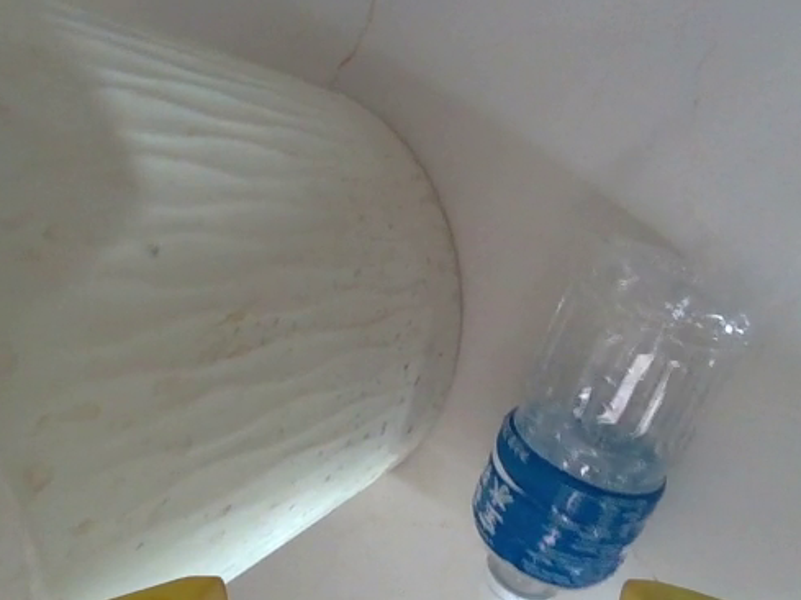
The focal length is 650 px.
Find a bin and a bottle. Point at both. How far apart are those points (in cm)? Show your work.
Bin: pixel (174, 317), depth ≈ 16.7 cm
Bottle: pixel (588, 464), depth ≈ 22.7 cm
Gap across the image ≈ 13.2 cm
Depth gap = 22.7 - 16.7 = 6.0 cm
Straight-line distance = √(gap across the image² + depth gap²) = √(13.2² + 6.0²) = 14.5 cm
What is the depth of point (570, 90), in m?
0.255
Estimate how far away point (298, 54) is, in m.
0.324
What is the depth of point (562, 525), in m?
0.227
